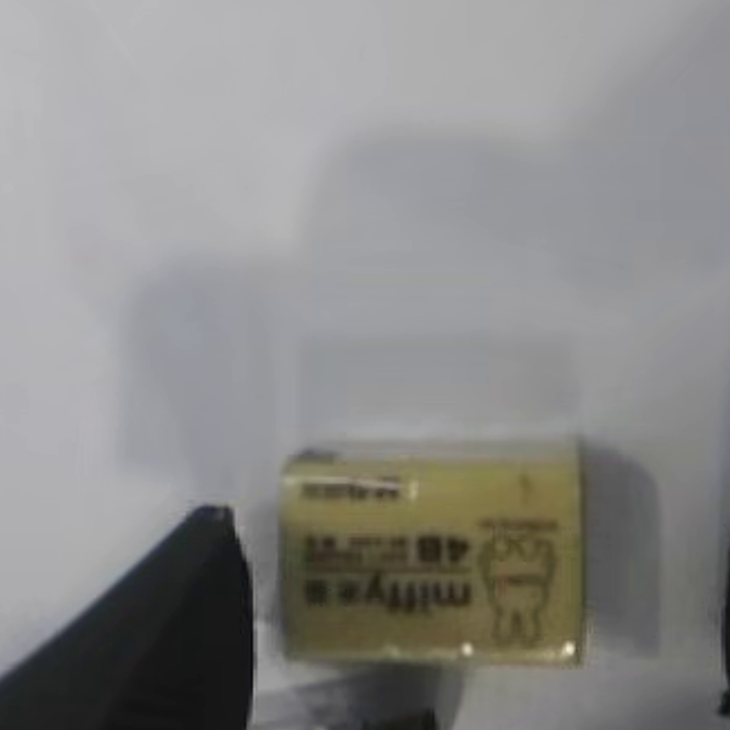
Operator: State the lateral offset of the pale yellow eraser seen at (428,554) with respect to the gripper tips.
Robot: Left 0.006 m.
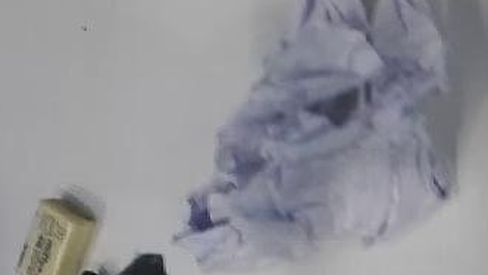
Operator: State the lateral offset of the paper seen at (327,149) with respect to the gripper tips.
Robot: Left 0.002 m.
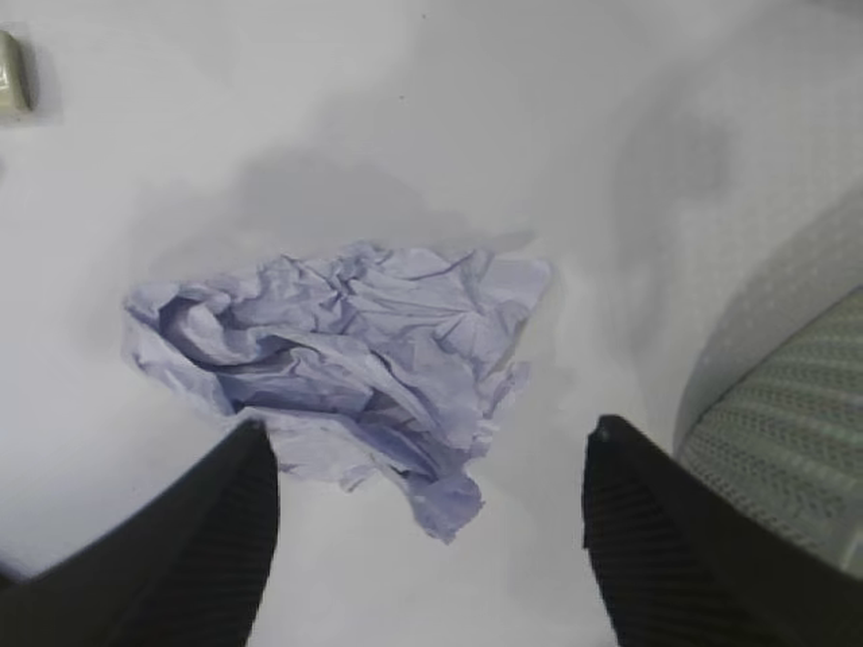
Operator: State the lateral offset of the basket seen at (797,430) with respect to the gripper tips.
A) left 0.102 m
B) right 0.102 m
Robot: B
